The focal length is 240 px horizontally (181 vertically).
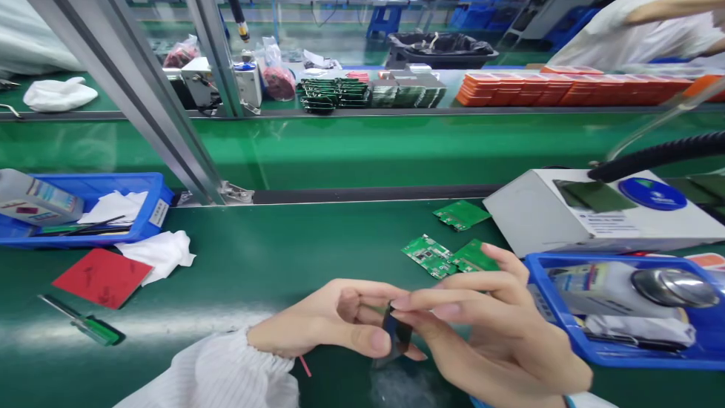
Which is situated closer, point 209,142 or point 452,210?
point 452,210

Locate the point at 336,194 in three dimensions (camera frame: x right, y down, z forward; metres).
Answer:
(-0.046, -0.021, 0.402)

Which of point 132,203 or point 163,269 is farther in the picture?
point 132,203

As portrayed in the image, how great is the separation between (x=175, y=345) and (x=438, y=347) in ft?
0.898

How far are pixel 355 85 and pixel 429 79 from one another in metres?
0.200

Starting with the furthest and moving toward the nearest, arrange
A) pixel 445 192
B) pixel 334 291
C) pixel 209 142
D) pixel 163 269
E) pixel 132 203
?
pixel 209 142, pixel 445 192, pixel 132 203, pixel 163 269, pixel 334 291

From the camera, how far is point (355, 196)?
1.357 feet

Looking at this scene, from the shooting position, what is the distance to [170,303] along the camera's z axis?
24.5 cm

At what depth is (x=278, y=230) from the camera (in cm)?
33.9

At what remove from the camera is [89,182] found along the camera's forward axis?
0.286 m

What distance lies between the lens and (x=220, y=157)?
670 mm

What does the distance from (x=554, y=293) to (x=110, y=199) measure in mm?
608

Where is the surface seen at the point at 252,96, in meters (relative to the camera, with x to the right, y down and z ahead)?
(-0.267, -0.348, 0.540)

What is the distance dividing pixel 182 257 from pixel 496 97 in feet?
2.819

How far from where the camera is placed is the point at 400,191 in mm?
451

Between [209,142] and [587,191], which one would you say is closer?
[587,191]

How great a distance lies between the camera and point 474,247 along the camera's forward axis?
388mm

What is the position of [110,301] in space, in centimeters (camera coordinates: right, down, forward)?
(-30.2, 15.7, 22.8)

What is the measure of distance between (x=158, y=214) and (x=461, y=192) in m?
0.503

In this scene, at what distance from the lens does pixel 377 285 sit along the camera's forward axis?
214 mm

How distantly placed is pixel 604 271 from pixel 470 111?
0.606 meters

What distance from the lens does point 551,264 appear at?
0.393 meters

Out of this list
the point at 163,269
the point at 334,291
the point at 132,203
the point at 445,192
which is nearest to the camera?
the point at 334,291
